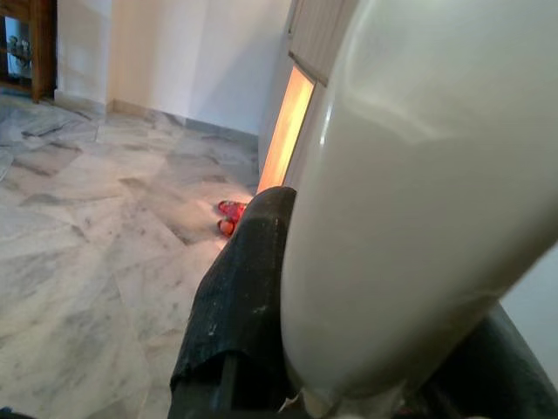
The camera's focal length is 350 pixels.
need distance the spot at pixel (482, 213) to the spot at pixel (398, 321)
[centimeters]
roughly 2.4 cm
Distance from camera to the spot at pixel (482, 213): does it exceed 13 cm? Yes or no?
No
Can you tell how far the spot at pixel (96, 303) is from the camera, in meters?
It's 1.031 m away.
